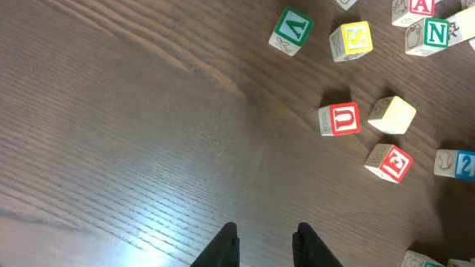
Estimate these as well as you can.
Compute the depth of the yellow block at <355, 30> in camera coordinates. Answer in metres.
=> The depth is 0.27 m.
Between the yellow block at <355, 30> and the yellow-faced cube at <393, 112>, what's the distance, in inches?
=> Looks like 4 in.
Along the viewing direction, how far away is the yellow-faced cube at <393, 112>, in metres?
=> 0.27 m, roughly.
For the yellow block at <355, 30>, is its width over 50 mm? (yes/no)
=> no
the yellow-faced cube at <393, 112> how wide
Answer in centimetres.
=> Approximately 4 cm.
